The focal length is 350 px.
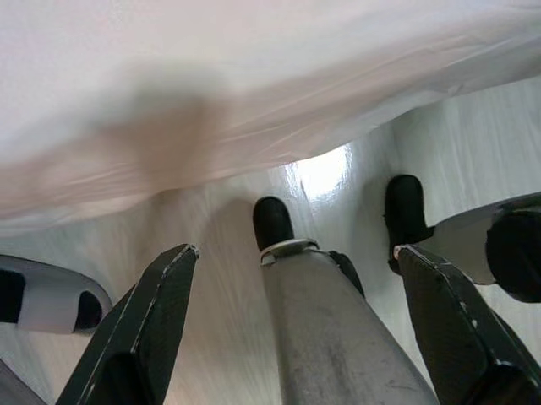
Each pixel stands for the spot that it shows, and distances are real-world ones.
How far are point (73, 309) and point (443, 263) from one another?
0.678 meters

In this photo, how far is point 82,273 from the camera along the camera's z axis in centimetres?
62.6

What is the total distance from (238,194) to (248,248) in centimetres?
10.1

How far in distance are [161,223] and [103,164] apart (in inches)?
15.69

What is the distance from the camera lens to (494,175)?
630mm

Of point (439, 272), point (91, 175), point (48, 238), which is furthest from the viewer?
point (48, 238)

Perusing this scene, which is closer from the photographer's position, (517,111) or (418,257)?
(418,257)

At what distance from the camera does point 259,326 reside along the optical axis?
25.41 inches

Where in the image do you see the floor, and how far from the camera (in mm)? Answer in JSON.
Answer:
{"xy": [456, 152], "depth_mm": 628}

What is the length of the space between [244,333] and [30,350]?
39.8cm

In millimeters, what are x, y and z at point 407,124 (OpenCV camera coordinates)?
(245, -141, 625)

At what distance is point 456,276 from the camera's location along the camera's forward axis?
0.084 m

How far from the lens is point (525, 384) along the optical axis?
66 millimetres

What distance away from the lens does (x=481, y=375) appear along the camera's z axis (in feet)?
0.222

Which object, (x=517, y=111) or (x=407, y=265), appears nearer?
(x=407, y=265)

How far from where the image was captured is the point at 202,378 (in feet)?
2.139

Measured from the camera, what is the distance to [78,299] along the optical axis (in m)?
0.616

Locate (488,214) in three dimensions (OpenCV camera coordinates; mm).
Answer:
(221, 14, 349)
